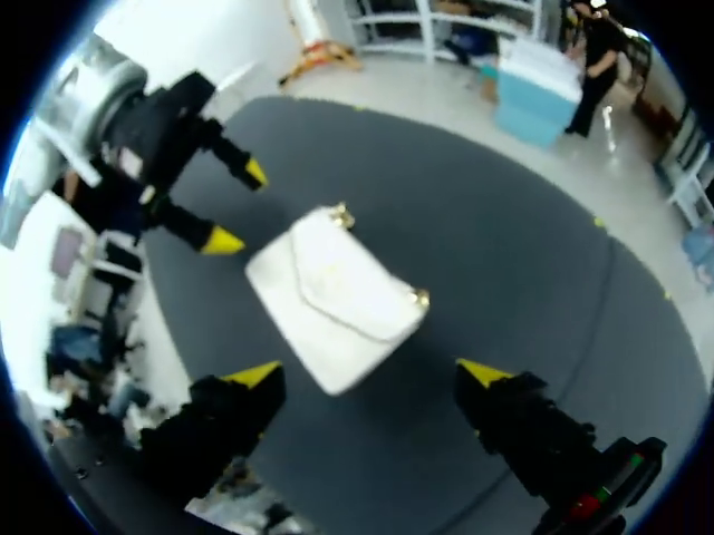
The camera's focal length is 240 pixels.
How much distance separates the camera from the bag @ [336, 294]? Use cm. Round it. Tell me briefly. The distance from the camera to the bag @ [336, 294] is 26 cm.
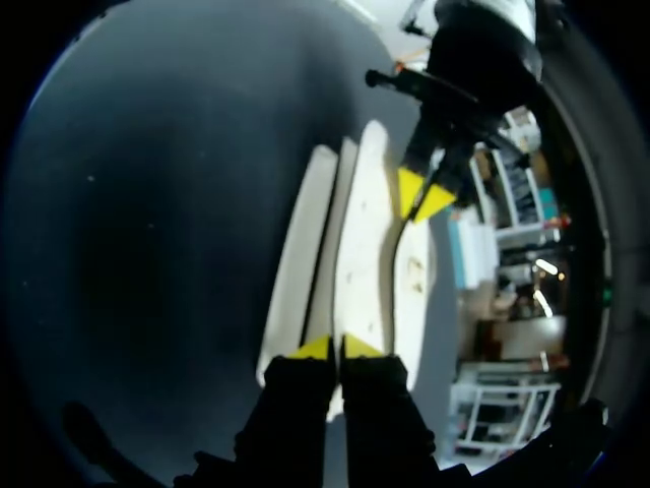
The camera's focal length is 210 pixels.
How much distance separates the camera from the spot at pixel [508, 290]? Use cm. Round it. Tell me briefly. The distance from the camera to the spot at pixel [508, 290] is 268 cm.
